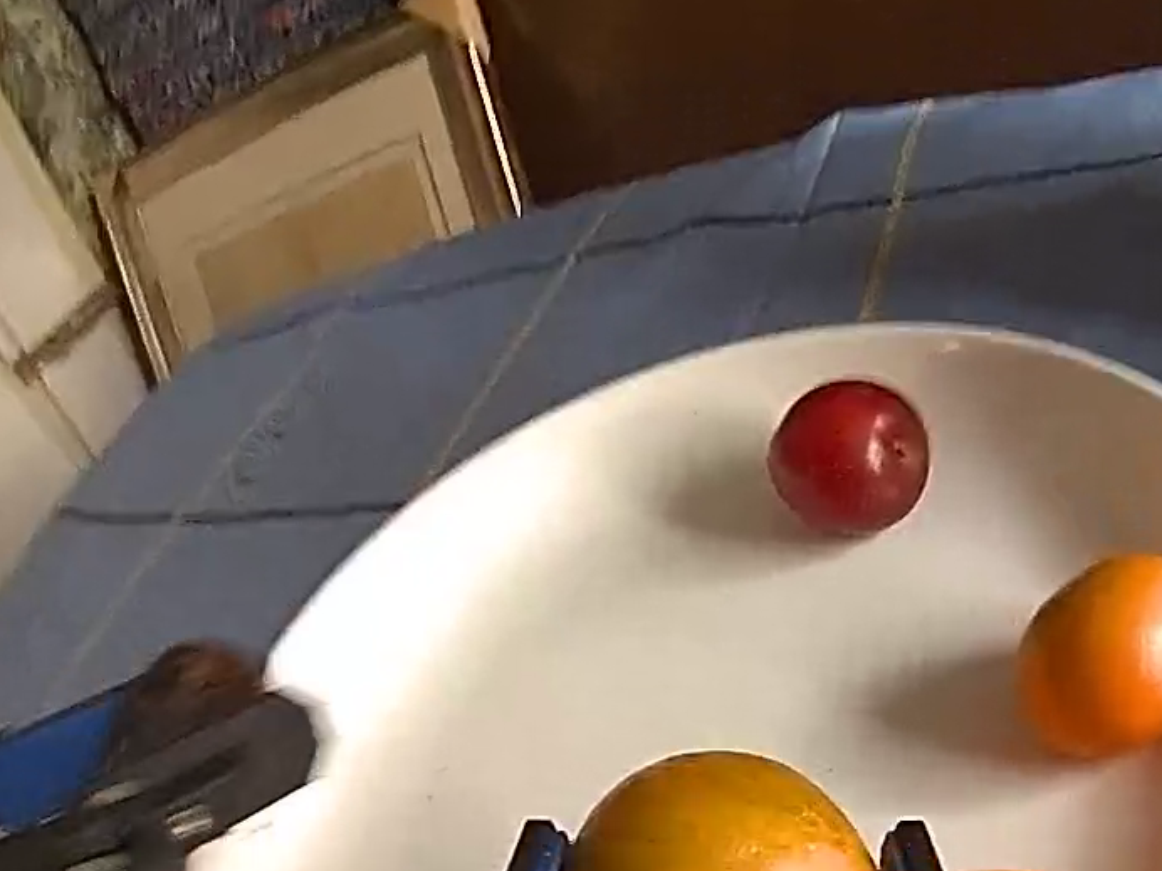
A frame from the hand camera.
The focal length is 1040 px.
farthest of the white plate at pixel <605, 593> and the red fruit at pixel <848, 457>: white plate
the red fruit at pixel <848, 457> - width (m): 0.039
